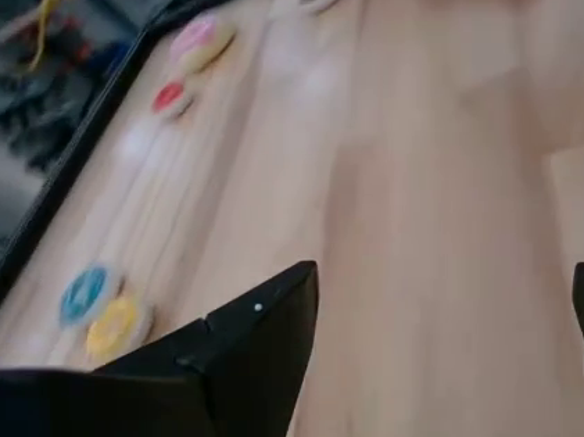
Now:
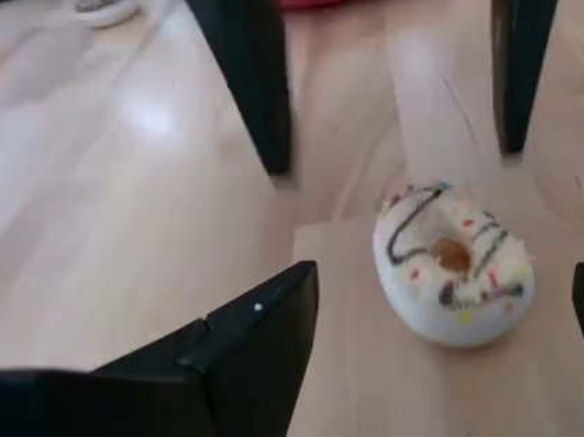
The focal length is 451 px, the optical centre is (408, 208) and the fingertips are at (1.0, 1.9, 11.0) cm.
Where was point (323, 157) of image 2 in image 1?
[553, 93]
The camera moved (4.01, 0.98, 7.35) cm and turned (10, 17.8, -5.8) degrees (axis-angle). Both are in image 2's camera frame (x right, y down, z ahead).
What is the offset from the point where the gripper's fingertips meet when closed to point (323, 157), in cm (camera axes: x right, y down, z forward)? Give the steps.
In image 1: (553, 93)
Lens distortion: small
Corrected for the turn = (553, 93) rotated by (-10, -17.8, 5.8) degrees = (412, 185)
Parallax in x = 412 - 323 = 89 px
Pixels from centre = 412 - 408 = 4 px
Depth = (focal length · move right - pixels from centre · move ahead) / parallax = (451 · 4.01 - 4 · 7.35) / 89 = (1808.51 - 29.4) / 89 = 1779.11 / 89 = 20.0 cm
Right of the camera = (x - centre x) · depth / focal length = (323 - 408) · 20.0 / 451 = -3.8 cm
Down from the camera = (y - centre y) · depth / focal length = (157 - 208) · 20.0 / 451 = -2.3 cm
From the fingertips = (right, down, depth) - fingertips = (-3.8, -2.3, 20.0) - (1.0, 1.9, 11.0) = (-4.8, -4.2, 9.0) cm
Is that point where the fingertips would close? no
